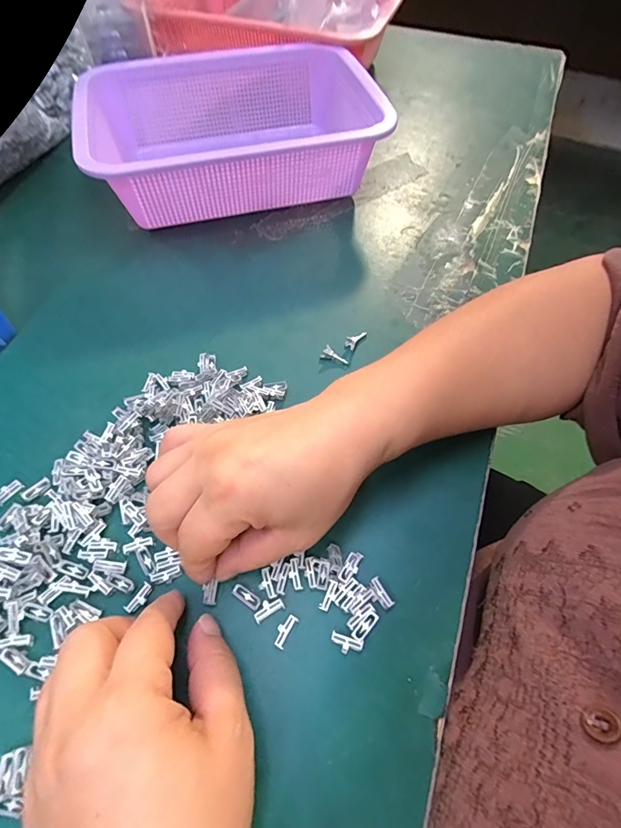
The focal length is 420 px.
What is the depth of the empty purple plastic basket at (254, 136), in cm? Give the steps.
Edges: (71, 153), (394, 108)
Real size ≈ 31.4 cm
Size in pixels = sqrt((394 - 71)^2 + (153 - 108)^2) = 326 px
Depth = focal length * real size / size in pixels = 420 * 31.4 / 326 = 40.5 cm
